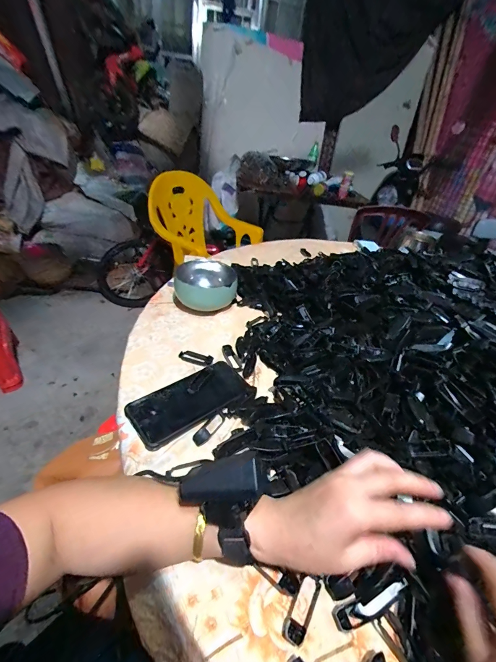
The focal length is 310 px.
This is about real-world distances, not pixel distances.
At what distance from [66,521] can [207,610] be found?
5.57 inches

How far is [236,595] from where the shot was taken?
0.896ft

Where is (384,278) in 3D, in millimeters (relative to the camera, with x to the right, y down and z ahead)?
(254, -97, 574)

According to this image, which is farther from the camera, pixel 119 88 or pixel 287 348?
pixel 119 88

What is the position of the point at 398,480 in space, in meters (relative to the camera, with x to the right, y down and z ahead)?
(0.122, 0.120, 0.249)

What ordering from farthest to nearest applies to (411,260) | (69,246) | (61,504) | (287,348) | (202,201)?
1. (69,246)
2. (202,201)
3. (411,260)
4. (287,348)
5. (61,504)

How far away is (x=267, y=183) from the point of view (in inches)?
77.79

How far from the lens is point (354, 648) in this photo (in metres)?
0.26

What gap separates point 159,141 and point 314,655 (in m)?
2.94

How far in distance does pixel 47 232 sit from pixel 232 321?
199.8 cm

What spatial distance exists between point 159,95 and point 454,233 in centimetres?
230.7

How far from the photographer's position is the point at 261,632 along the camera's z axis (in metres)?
0.26

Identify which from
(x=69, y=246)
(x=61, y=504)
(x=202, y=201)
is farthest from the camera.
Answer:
(x=69, y=246)

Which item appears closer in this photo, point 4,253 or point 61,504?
point 61,504

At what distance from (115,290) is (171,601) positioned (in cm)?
198.3

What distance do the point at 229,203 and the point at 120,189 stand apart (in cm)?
76.2

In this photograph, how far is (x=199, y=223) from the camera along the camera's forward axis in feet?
5.83

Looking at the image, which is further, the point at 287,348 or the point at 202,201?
the point at 202,201

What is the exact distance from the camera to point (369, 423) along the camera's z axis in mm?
374

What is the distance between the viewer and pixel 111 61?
2034 mm

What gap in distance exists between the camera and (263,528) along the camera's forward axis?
0.25m

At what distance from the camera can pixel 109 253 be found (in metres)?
2.09

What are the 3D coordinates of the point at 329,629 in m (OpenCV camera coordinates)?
(0.070, 0.256, 0.266)
